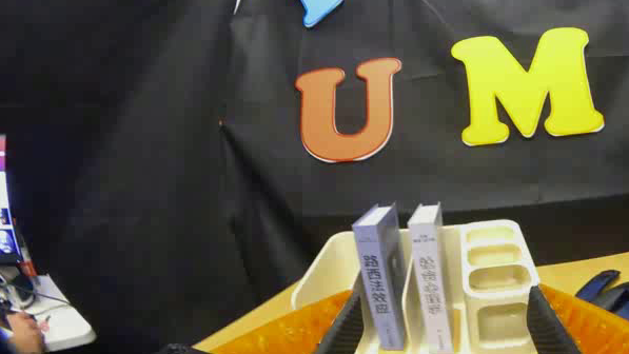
[request] For this image, determine the depth of point (x=608, y=125). I need it in inches. Digits only.
[reply] 20.7
[request] I need to know if point (x=250, y=202) is closer than 30 inches to the camera. Return a boolean.
[reply] false
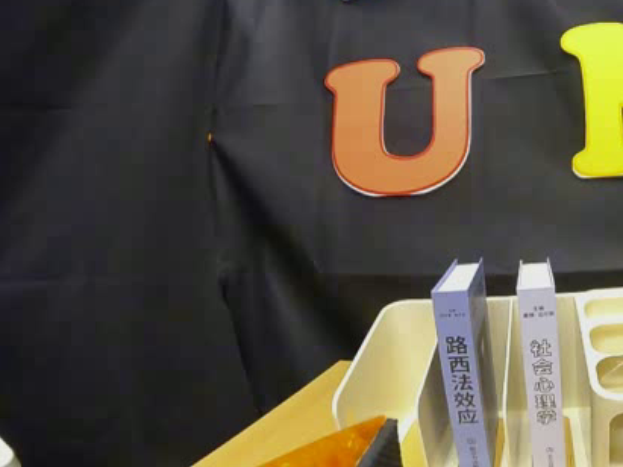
[request] For this image, determine the depth of the bookshelf located at (x=382, y=379). I need it in inches. Digits only.
[reply] 21.0
[request] I need to know if point (x=241, y=360) is closer than 82 inches to the camera. Return a boolean.
[reply] true
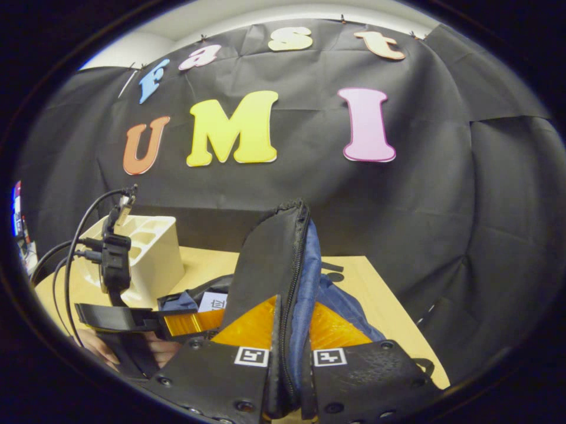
[request] For this image, determine the depth of point (x=447, y=211). I need it in inches. Digits only.
[reply] 18.9
[request] I need to know if the cream bookshelf located at (x=151, y=253) is closer than 20 inches to the camera. Return a boolean.
[reply] true
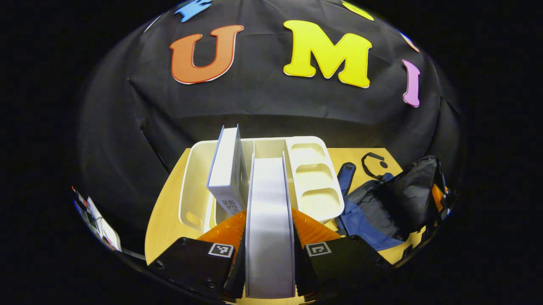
[request] For this image, determine the depth of the white bookshelf located at (x=314, y=173). I need it in inches. Digits only.
[reply] 11.3
[request] I need to know if the white book located at (x=269, y=220) is closer than 7 inches to the camera. Return a boolean.
[reply] true
